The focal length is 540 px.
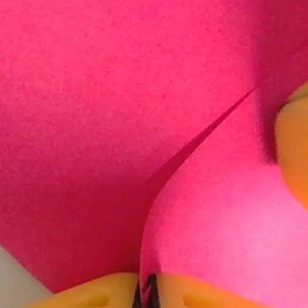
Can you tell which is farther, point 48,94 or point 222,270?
point 222,270

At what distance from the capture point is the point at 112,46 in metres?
0.08

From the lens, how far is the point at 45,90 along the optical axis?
3.10 inches

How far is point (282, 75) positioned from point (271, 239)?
0.101ft

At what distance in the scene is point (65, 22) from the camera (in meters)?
0.08

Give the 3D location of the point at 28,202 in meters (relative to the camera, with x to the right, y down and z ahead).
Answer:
(-0.019, 0.007, 0.083)

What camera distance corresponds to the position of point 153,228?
9.1 centimetres

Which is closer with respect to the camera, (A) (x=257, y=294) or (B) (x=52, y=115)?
(B) (x=52, y=115)

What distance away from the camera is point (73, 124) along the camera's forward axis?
3.21 inches

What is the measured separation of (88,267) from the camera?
90 mm

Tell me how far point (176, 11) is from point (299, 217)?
4.6cm

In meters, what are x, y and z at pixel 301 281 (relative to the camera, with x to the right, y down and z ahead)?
(0.029, 0.025, 0.107)

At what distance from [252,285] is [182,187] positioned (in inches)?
1.05

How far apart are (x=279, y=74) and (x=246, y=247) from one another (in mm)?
32

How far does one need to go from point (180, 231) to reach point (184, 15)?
0.04 meters

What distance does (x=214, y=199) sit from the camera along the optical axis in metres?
0.09

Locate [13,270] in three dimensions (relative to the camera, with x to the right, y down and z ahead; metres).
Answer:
(-0.022, 0.018, 0.086)

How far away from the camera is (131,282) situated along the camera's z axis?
8.6cm

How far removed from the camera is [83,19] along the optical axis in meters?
0.08
